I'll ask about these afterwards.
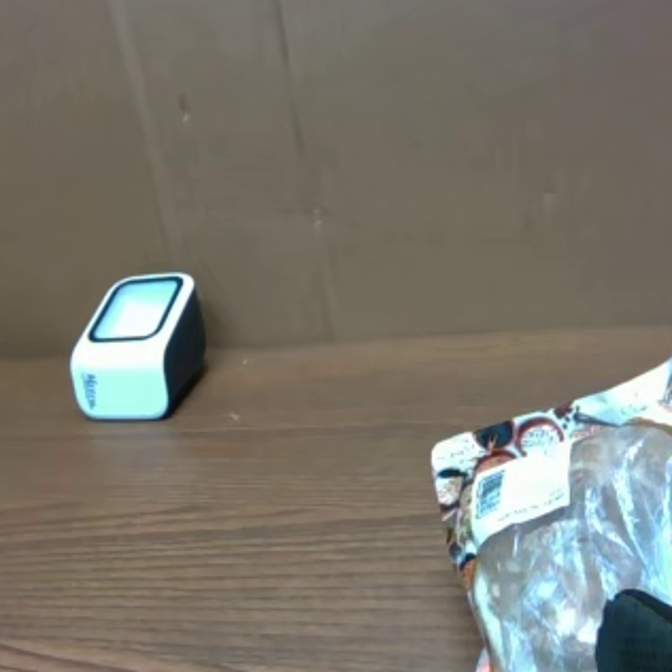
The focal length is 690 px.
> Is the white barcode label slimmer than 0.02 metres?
No
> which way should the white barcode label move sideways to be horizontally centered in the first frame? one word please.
left
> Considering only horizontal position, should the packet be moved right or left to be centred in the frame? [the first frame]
left
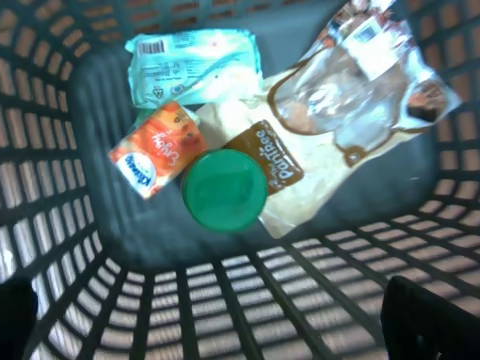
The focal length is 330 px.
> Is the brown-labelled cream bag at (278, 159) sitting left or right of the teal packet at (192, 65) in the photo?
right
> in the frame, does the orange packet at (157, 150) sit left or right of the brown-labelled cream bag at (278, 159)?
left
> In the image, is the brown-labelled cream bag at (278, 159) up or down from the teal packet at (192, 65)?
down
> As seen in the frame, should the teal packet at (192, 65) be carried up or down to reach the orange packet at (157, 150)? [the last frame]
down
